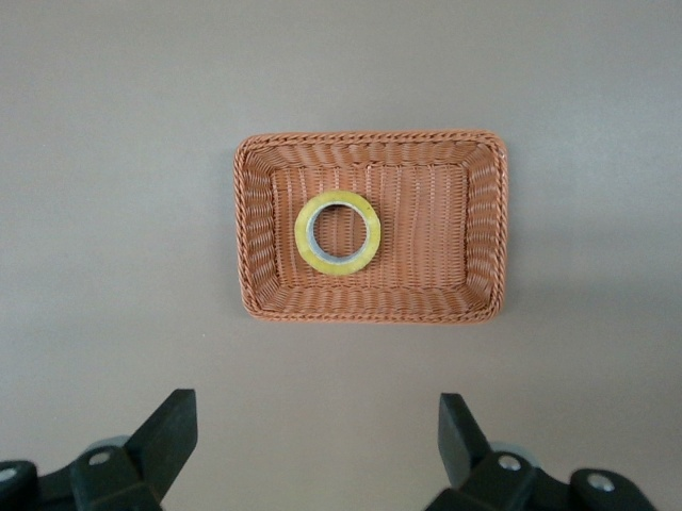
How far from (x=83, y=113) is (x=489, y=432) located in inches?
29.98

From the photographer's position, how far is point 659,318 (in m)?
0.57

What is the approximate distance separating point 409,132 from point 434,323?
0.24 metres

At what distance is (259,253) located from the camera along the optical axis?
572mm

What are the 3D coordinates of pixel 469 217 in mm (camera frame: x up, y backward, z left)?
(59, -569, -172)

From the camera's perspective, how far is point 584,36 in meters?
0.53

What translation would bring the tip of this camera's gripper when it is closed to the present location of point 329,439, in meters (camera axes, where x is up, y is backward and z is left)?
(-0.215, -0.472, 0.012)

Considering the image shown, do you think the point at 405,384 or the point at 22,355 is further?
the point at 22,355

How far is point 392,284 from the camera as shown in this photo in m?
0.59

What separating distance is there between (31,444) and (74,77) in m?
0.59

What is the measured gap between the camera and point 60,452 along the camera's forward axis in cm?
67.6

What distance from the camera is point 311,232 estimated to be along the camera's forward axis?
56.4 centimetres

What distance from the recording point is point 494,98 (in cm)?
55.1

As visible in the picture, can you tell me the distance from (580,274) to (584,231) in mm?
60

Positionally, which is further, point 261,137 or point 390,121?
point 390,121

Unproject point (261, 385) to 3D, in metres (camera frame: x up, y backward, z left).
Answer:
(-0.194, -0.634, 0.127)

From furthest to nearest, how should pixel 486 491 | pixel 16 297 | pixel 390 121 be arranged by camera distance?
pixel 16 297
pixel 390 121
pixel 486 491

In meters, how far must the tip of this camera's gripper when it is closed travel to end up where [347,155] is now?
0.43

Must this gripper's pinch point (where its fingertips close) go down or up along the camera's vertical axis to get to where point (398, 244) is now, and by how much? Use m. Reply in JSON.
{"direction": "up", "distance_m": 0.085}

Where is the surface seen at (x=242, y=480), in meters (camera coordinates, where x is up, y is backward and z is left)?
(-0.355, -0.659, 0.164)

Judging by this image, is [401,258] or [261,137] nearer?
[261,137]

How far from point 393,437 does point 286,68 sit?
560mm

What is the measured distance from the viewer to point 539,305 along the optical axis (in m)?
0.58

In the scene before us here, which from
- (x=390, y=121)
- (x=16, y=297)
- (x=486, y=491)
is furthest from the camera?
(x=16, y=297)

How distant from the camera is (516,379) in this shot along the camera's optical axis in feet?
1.97

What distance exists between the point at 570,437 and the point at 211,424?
1.792 feet

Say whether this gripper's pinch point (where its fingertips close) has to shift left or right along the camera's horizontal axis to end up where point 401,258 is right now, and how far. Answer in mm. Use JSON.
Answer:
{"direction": "right", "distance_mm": 91}
